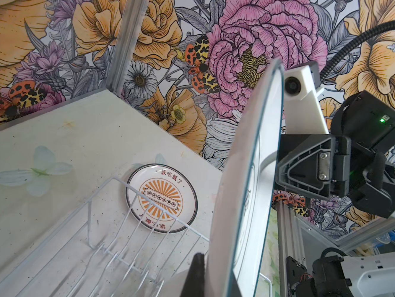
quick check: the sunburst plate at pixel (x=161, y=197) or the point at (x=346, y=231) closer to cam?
sunburst plate at pixel (x=161, y=197)
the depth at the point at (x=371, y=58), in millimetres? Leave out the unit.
471
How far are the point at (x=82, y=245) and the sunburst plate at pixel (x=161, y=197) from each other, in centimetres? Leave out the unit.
17.9
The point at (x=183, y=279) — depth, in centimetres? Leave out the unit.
37.7
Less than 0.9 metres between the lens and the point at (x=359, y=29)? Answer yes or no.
Yes
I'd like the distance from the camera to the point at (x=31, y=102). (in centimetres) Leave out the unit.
49.4
